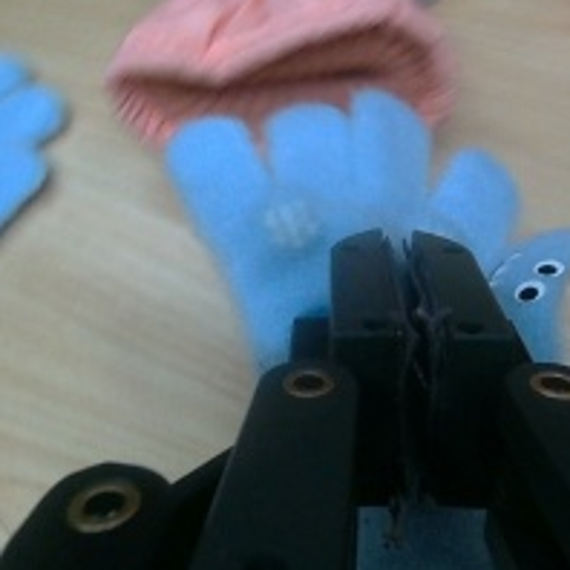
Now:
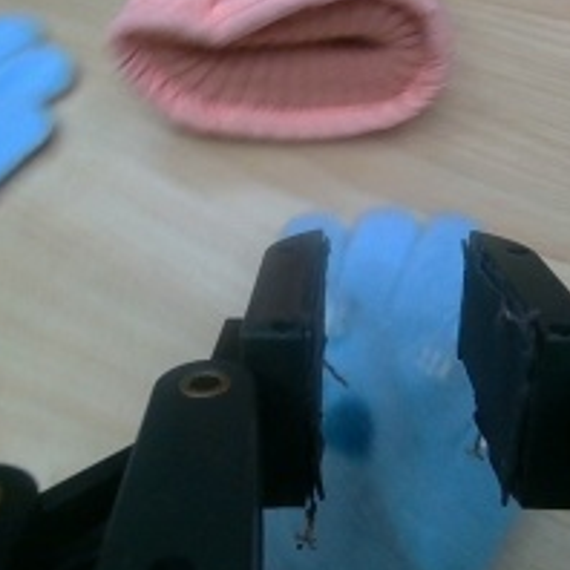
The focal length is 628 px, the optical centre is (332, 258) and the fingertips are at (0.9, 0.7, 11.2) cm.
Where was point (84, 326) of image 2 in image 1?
[92, 379]
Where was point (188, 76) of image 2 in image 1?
[187, 114]
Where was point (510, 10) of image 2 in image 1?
[504, 25]
